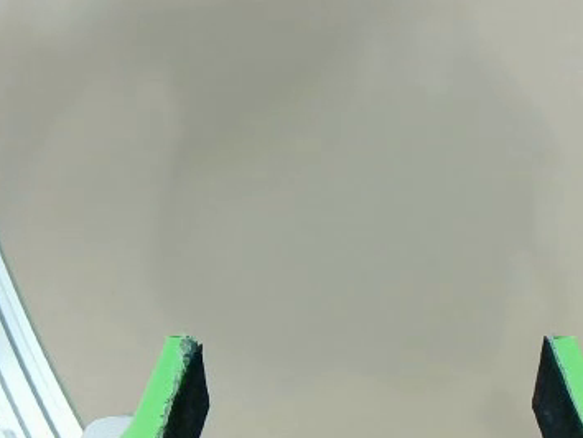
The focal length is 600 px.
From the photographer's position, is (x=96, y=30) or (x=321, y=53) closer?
(x=321, y=53)

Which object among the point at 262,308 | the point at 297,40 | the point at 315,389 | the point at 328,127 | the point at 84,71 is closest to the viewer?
the point at 315,389

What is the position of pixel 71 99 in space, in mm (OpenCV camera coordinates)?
(-161, -85, 412)

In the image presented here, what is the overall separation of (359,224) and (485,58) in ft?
0.438

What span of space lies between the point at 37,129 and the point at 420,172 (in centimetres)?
27.4

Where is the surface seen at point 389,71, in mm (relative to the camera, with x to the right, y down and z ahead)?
(60, -92, 363)

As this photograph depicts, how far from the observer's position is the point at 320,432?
30.3 cm

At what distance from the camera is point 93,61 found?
0.419 m

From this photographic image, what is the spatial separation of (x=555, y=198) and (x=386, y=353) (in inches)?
5.08

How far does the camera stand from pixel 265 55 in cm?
38.6

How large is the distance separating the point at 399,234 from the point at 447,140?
64 mm

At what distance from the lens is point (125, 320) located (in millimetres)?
347

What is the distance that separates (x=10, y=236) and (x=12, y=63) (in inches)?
5.93

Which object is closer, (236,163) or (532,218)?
(532,218)

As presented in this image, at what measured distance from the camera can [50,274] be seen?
14.52 inches

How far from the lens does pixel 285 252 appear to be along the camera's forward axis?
0.339 metres

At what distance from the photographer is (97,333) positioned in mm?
349

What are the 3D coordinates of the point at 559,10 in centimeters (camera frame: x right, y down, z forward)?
(17.5, -13.8, 35.3)

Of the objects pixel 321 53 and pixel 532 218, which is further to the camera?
pixel 321 53

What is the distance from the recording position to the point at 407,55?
364mm

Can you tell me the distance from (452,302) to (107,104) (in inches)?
10.38

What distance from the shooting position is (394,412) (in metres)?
0.298

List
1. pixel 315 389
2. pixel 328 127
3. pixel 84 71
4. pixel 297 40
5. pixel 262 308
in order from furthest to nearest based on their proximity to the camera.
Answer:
pixel 84 71, pixel 297 40, pixel 328 127, pixel 262 308, pixel 315 389
